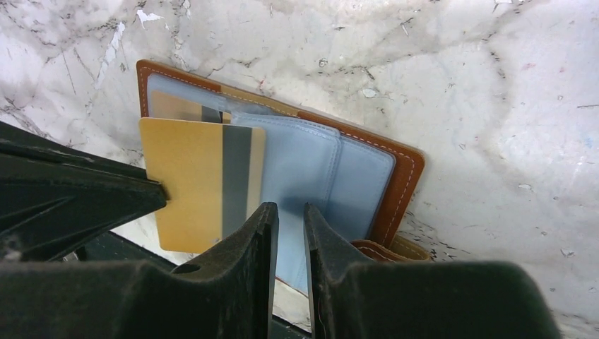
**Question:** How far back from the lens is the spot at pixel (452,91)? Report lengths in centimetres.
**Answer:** 10.9 cm

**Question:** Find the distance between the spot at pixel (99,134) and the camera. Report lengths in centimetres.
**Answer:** 22.8 cm

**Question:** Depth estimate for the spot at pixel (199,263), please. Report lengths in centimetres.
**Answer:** 7.7 cm

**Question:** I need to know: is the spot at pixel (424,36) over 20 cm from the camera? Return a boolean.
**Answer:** False

